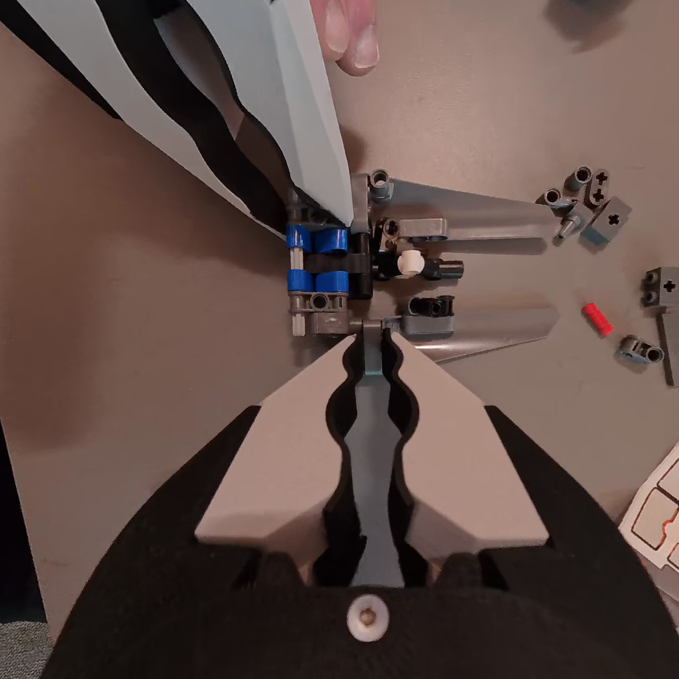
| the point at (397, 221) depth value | 0.144 m |
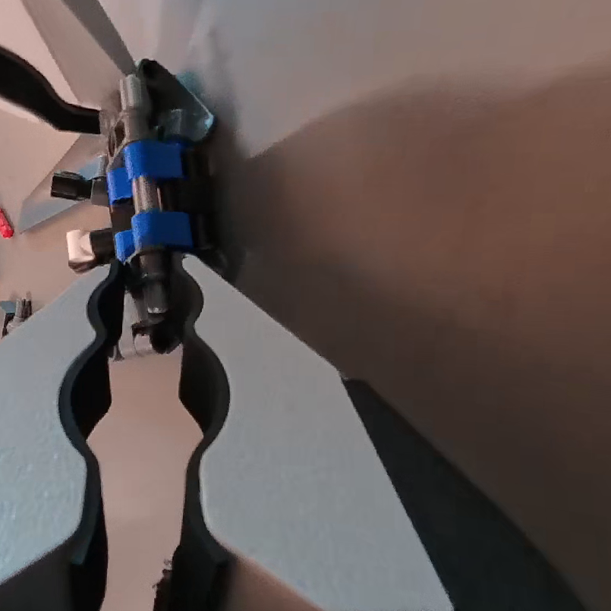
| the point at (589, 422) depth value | 0.116 m |
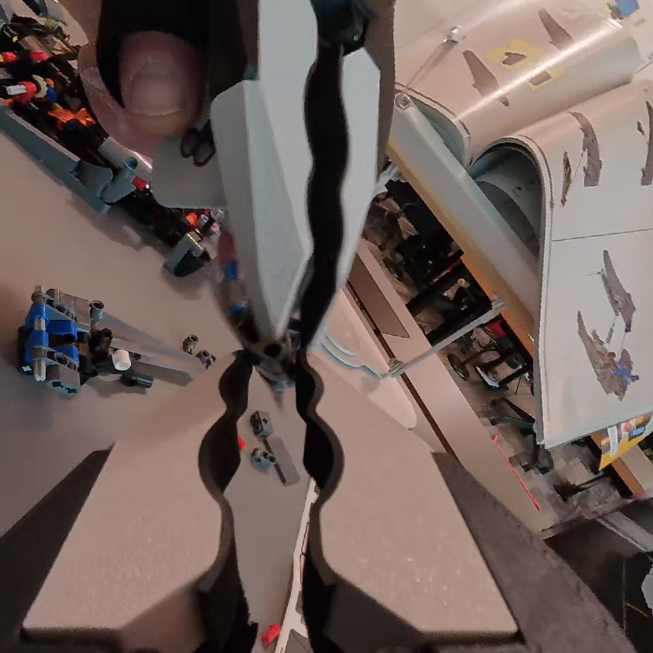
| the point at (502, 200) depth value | 0.409 m |
